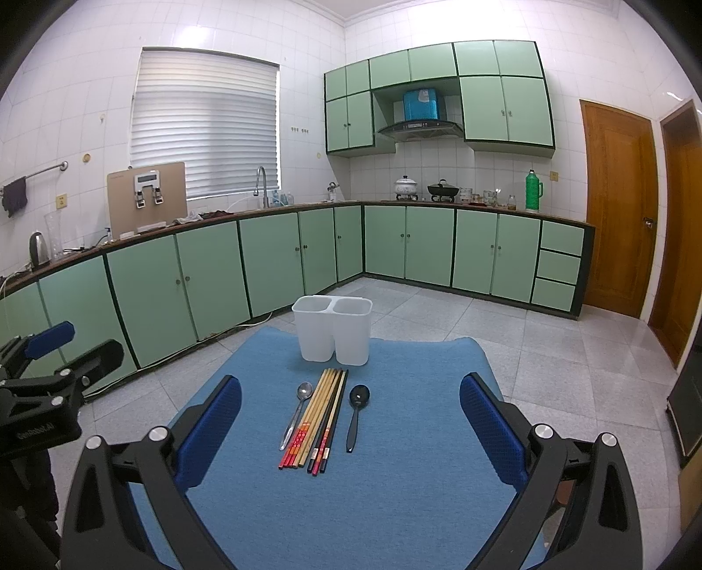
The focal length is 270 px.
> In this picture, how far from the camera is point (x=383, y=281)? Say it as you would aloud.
two hundred seventy centimetres
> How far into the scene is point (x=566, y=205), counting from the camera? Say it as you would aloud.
one hundred eighty-two centimetres
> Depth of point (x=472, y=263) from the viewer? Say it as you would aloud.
two hundred eleven centimetres
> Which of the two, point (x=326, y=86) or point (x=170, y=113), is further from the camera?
point (x=326, y=86)
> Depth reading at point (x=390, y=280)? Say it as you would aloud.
two hundred seventy-two centimetres
